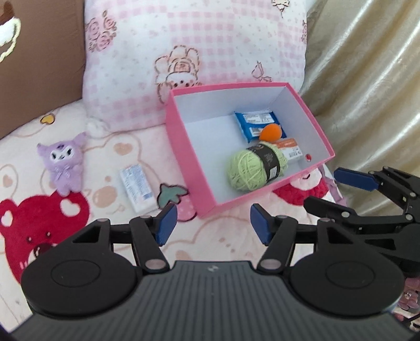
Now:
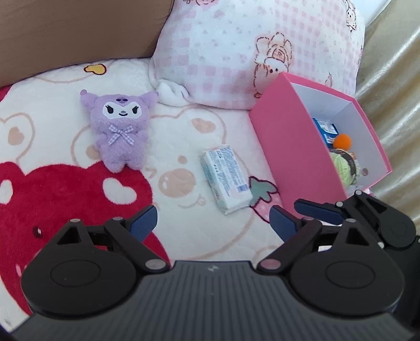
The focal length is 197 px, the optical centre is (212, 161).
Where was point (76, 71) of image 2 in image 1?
[35, 124]
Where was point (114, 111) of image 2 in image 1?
[56, 156]
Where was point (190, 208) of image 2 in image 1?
[114, 214]
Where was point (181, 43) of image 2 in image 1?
[92, 89]
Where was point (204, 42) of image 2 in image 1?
[107, 84]
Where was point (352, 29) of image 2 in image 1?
[284, 7]
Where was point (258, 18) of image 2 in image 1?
[152, 41]
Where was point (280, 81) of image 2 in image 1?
[170, 98]
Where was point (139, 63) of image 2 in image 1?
[77, 105]
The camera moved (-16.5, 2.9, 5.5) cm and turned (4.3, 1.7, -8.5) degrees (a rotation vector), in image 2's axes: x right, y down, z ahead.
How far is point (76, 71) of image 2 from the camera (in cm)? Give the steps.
In image 1: (35, 124)
Lens distortion: too large to triangulate
Estimated depth ≈ 23.8 cm
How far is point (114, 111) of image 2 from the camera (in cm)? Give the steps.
In image 1: (56, 156)
Lens distortion: too large to triangulate
Estimated depth ≈ 20.5 cm
